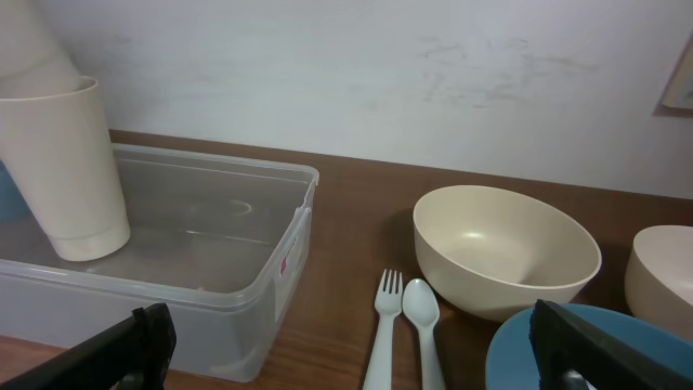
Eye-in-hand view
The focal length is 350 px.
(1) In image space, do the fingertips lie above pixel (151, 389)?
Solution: Yes.
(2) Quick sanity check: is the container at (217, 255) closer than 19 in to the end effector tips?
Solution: yes
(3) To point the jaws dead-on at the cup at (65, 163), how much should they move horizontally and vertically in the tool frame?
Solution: Move 24.8 cm left and 3.2 cm down.
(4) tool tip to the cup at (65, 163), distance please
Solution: I estimate 33.2 cm.
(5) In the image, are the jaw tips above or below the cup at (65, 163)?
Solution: In the image, the jaw tips are below the cup at (65, 163).
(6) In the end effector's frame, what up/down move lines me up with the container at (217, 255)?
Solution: It's 14.8 cm down.
